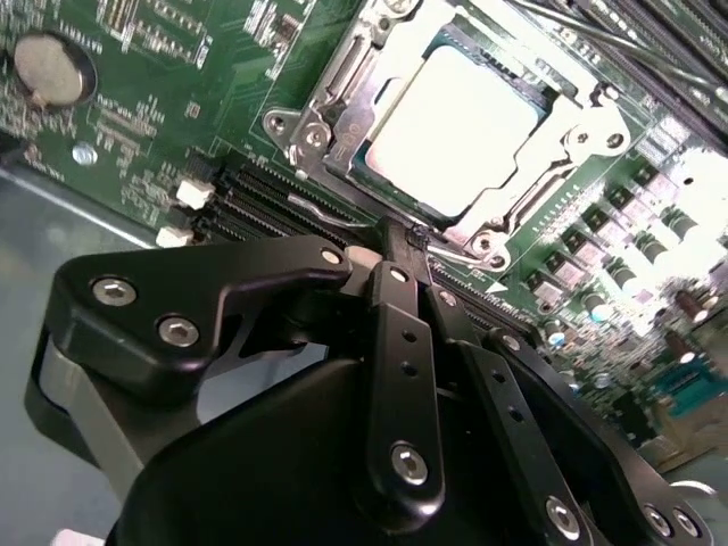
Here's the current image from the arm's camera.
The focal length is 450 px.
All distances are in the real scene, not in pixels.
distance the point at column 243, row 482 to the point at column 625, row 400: 0.21 meters
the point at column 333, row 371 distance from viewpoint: 0.08 meters
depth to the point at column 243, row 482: 0.06 meters
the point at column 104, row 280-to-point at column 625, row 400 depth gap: 0.13 meters
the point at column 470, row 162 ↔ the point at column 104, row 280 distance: 0.11 meters
